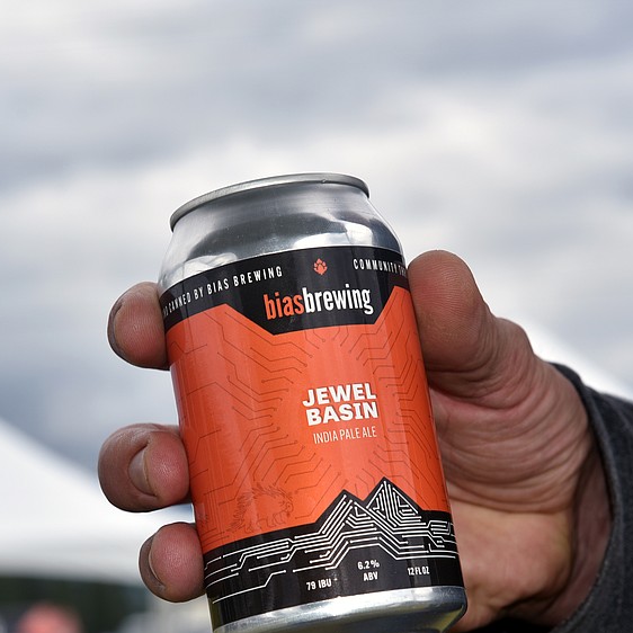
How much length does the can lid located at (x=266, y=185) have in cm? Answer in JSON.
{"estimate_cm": 5.1}
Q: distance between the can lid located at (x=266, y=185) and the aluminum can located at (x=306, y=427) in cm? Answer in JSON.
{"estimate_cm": 7.1}
